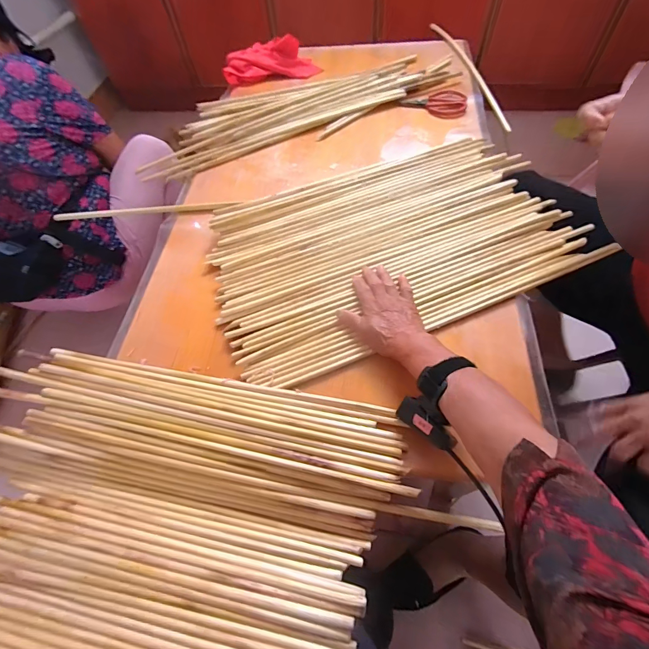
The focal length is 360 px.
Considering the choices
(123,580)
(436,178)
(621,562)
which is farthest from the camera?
(436,178)

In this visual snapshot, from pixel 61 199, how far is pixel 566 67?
1.594 meters

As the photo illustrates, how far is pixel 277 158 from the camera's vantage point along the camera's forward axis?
72.9 centimetres

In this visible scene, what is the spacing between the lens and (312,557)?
1.273ft

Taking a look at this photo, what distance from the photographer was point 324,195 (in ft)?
2.085

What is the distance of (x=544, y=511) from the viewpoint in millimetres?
238

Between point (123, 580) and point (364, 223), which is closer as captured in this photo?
point (123, 580)

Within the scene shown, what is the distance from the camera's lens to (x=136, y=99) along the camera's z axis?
1499 mm

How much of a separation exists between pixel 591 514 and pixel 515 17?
1.578m

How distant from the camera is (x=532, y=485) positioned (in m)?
0.252

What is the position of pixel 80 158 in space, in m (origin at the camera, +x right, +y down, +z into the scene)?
(-0.537, -0.366, 0.785)

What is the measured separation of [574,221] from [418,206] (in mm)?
238

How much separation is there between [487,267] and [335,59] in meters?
0.698

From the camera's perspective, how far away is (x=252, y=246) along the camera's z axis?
595mm

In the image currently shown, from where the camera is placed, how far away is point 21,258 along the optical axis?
0.730 m

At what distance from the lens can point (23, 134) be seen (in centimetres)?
69.6

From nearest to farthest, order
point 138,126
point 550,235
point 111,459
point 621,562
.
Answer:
point 621,562
point 111,459
point 550,235
point 138,126

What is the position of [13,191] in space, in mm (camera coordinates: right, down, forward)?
(-604, -258, 693)

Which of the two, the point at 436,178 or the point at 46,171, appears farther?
the point at 46,171

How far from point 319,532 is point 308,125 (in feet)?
2.434

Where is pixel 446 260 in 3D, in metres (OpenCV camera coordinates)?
(0.189, -0.099, 0.554)

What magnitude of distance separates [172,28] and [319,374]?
1.487 metres

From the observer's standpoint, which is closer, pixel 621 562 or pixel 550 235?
pixel 621 562
